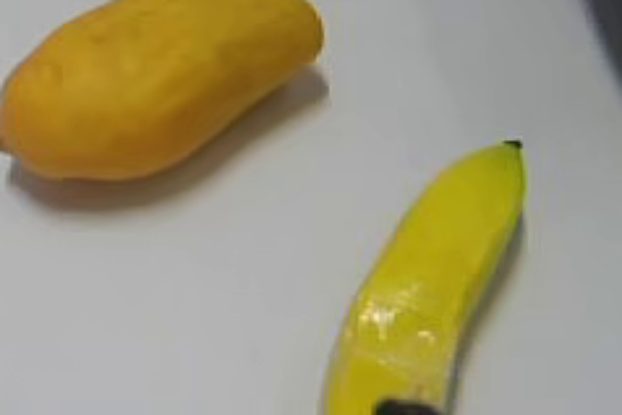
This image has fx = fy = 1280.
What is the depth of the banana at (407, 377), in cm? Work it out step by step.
Physical size ≈ 3.5 cm
Endpoints: (334, 348), (453, 396)
Apparent size = sqrt((453 - 334)^2 + (396 - 348)^2) = 128 px
Depth = focal length * physical size / apparent size = 1280 * 3.5 / 128 = 35.0 cm
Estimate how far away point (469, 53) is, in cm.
47.5
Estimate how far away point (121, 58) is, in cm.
40.0
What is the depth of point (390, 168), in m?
0.438
